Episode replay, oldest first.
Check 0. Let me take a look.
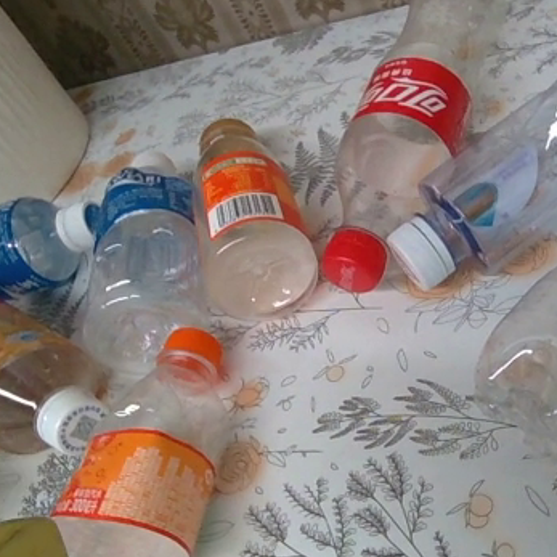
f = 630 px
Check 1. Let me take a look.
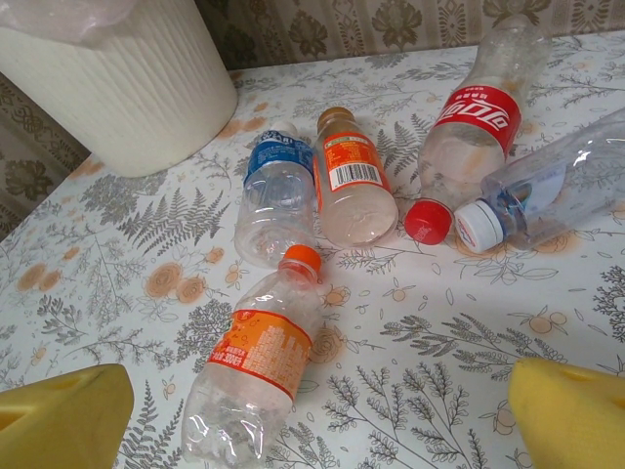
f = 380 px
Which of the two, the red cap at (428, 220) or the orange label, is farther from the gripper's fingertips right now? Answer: The red cap.
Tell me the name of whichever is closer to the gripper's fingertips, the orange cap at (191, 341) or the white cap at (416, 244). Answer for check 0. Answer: The white cap.
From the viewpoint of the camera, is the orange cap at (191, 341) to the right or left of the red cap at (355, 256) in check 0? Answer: Left.
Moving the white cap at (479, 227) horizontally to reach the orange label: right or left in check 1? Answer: Left.
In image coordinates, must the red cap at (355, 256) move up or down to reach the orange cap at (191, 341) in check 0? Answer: Down.
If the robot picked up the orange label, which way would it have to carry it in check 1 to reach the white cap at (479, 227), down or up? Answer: Up.
